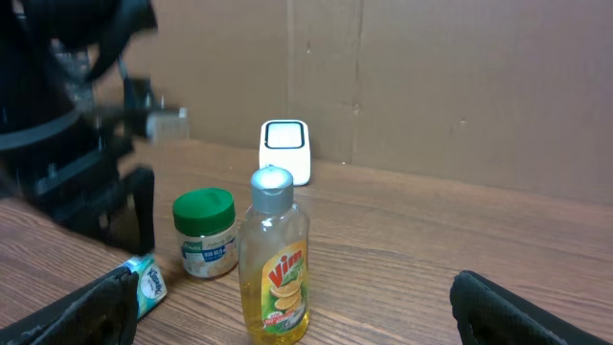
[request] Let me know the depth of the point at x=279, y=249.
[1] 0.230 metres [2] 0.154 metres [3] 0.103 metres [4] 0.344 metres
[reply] 1
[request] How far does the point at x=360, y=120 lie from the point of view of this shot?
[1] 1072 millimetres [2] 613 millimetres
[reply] 2
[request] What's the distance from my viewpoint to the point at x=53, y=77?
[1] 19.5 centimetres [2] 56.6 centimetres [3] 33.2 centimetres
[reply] 1
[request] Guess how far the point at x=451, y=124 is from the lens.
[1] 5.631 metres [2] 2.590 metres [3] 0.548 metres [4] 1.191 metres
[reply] 3
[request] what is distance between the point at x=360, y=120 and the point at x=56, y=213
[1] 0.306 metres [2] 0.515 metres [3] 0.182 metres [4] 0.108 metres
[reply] 2
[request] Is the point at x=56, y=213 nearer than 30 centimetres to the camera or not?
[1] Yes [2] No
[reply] 1
